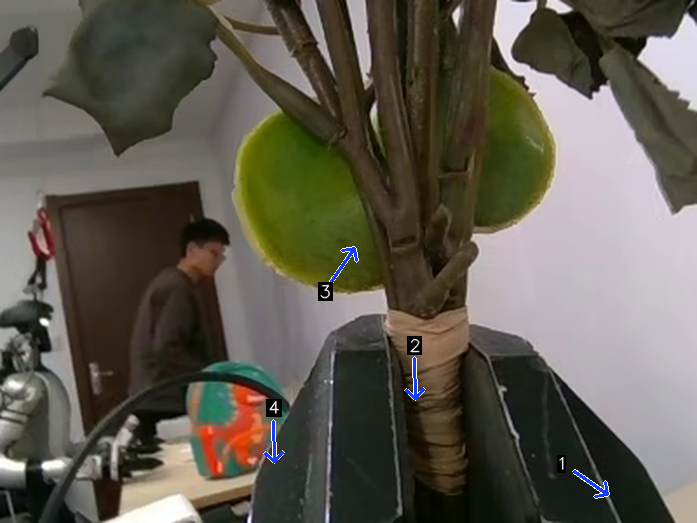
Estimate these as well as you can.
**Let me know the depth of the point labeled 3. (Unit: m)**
approximately 0.091 m

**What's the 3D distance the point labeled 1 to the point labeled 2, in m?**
approximately 0.027 m

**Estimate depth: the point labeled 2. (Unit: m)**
approximately 0.084 m

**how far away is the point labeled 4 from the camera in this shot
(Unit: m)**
approximately 0.069 m

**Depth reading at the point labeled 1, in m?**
approximately 0.062 m

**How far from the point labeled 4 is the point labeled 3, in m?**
approximately 0.032 m

